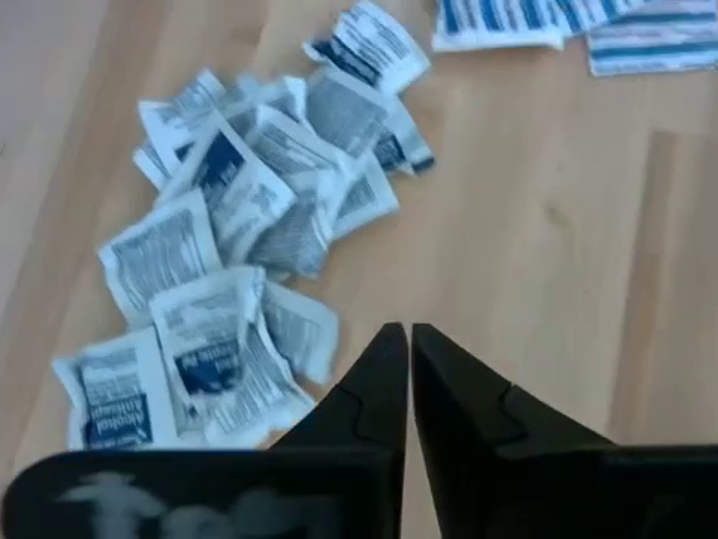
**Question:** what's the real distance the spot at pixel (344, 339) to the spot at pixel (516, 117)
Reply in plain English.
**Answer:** They're about 0.119 m apart.

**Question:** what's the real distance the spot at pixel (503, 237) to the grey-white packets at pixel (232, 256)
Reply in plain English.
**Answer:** They're about 0.109 m apart.

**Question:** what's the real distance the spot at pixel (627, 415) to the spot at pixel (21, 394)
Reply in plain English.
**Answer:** They're about 0.239 m apart.

